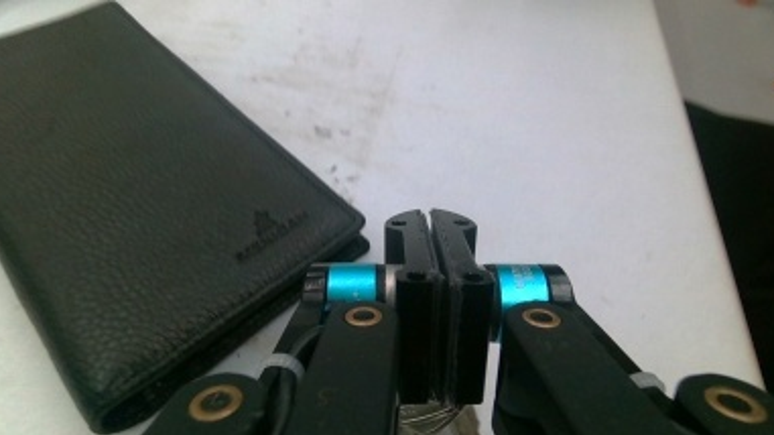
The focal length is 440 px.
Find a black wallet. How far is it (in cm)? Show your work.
Location: (131, 214)
Edge pixels: (6, 269), (223, 98)
Size in the image = √((223 − 6)² + (269 − 98)²) = 276 px
Physical size ≈ 9.4 cm
Depth = focal length × physical size ÷ size in the image = 440 × 9.4 ÷ 276 = 15.0 cm
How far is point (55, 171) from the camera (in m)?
0.152
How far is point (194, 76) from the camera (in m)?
0.187
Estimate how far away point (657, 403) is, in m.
0.062
